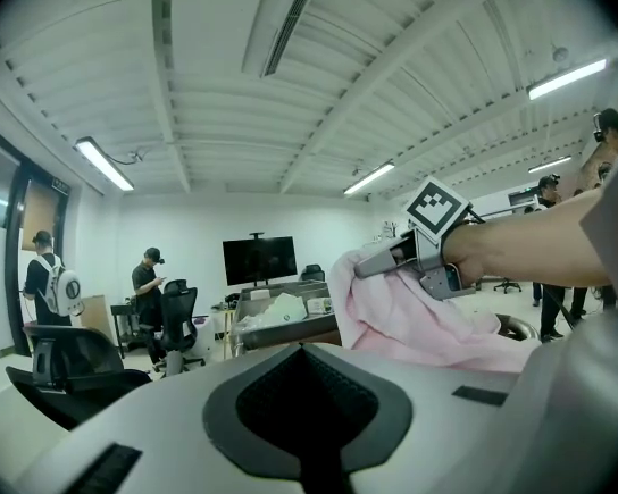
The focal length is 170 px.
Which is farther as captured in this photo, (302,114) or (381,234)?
(381,234)

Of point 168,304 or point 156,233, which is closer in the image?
point 168,304

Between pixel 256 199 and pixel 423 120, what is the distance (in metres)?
3.107

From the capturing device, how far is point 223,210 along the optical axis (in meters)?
2.938

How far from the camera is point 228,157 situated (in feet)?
7.605

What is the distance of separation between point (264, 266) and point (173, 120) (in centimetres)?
235.6

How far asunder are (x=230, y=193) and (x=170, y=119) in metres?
1.814

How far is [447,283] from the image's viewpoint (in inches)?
7.35

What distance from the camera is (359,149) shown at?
2.586 meters

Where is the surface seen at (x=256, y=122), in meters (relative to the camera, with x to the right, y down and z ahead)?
(-0.619, -1.515, 1.760)

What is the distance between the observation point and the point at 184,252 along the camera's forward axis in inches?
100.45

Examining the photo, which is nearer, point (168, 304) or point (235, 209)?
point (168, 304)

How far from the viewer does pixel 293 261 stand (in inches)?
118.55

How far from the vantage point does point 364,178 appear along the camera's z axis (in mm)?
2844

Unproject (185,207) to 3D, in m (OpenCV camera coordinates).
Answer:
(-2.197, -0.735, 2.627)

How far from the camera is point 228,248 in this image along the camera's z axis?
8.237 ft

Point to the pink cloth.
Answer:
[420,320]

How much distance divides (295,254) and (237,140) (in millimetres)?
2302
